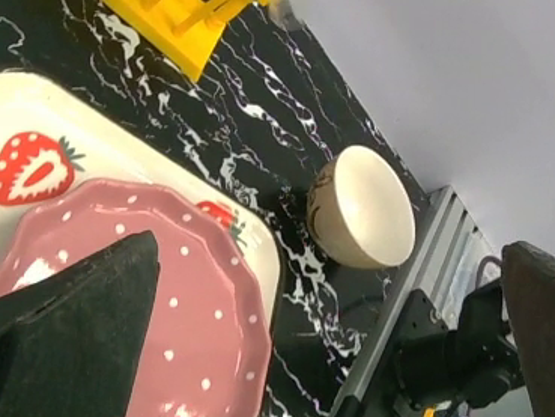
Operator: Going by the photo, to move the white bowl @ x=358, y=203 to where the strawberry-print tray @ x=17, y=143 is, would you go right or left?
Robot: left
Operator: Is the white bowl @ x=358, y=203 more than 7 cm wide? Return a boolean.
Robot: true
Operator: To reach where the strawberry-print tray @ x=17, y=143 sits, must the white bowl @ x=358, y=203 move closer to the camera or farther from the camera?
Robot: closer
